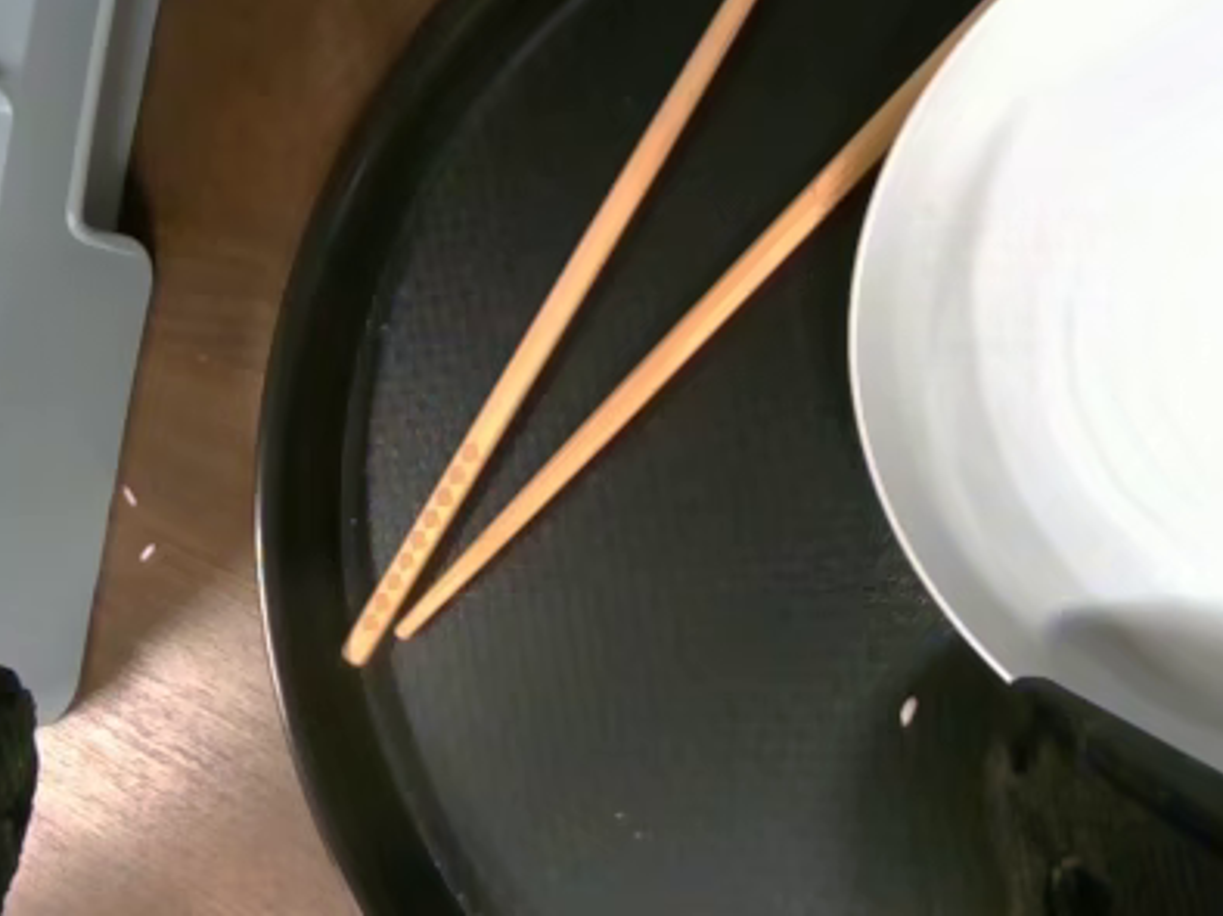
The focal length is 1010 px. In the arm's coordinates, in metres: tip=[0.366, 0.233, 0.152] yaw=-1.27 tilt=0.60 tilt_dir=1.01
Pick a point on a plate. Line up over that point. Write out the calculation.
Plate: at (1181, 284)
Where the gripper would land: (778, 516)
Offset right in the picture ≈ 0.080 m
Offset up in the picture ≈ 0.053 m
Picture right, in the arm's axes = (cos(yaw), sin(yaw)) = (cos(-1.27), sin(-1.27)) = (0.296, -0.955)
Picture up, in the arm's axes = (-sin(yaw), cos(yaw)) = (0.955, 0.296)
Move = offset right * picture right + offset up * picture up = 0.080 * (0.296, -0.955) + 0.053 * (0.955, 0.296) = (0.074, -0.061) m
New position = tip + move = (0.366, 0.233) + (0.074, -0.061) = (0.440, 0.172) m
Distance to move = sqrt(0.074^2 + (-0.061)^2) = 0.096 m
Already lined up (within 0.02 m)? 0.096 >= 0.02, so no
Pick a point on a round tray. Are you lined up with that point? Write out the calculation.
Round tray: at (628, 746)
Where the gripper would land: (778, 516)
Offset right in the picture ≈ -0.037 m
Offset up in the picture ≈ -0.061 m
Picture right, in the arm's axes = (cos(yaw), sin(yaw)) = (cos(-1.27), sin(-1.27)) = (0.296, -0.955)
Picture up, in the arm's axes = (-sin(yaw), cos(yaw)) = (0.955, 0.296)
Move = offset right * picture right + offset up * picture up = -0.037 * (0.296, -0.955) + (-0.061) * (0.955, 0.296) = (-0.069, 0.017) m
New position = tip + move = (0.366, 0.233) + (-0.069, 0.017) = (0.297, 0.250) m
Distance to move = sqrt((-0.069)^2 + 0.017^2) = 0.071 m
Lined up (within 0.02 m)? 0.071 >= 0.02, so no
